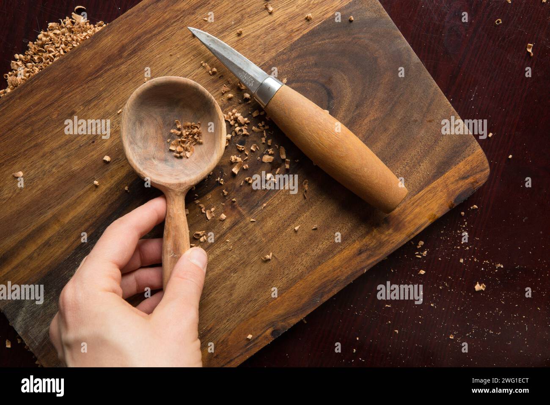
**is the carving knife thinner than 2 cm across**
No.

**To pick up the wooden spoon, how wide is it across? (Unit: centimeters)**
7 cm.

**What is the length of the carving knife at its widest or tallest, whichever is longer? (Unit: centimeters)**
19 cm.

